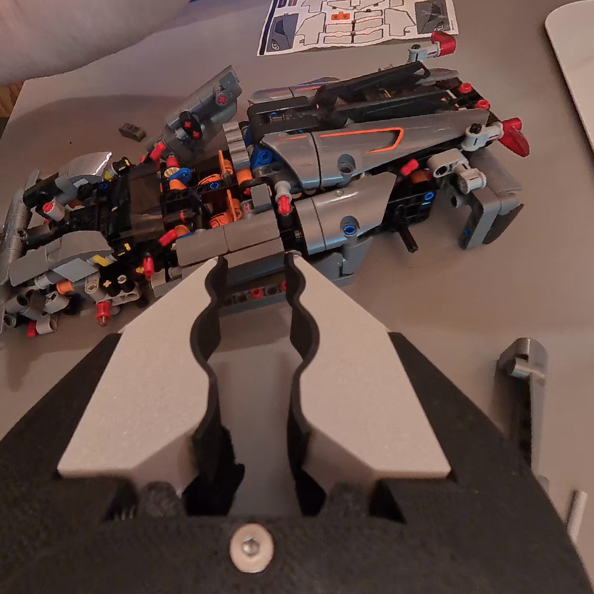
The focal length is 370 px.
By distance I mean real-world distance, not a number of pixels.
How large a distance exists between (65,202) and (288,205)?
137mm

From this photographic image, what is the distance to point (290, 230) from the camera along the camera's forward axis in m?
0.172

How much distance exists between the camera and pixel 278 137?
0.161 metres

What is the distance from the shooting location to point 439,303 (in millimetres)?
188

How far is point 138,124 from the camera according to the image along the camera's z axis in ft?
0.932

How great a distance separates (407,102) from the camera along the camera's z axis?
0.171 m

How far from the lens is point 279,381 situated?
174 millimetres

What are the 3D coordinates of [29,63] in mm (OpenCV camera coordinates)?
(-181, -157, 225)

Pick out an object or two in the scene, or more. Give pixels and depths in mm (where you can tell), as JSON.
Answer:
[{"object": "grey panel sub-assembly", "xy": [202, 113], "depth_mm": 209}, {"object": "grey beam", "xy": [524, 382]}, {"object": "grey table", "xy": [410, 330]}, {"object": "sticker sheet", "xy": [358, 4], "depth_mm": 339}]

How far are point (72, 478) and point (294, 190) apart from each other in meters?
0.146

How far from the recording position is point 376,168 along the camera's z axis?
7.00 inches

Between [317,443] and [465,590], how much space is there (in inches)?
1.16

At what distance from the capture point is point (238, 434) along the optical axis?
0.163 meters

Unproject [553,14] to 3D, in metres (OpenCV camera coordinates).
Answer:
(0.185, -0.209, 0.293)
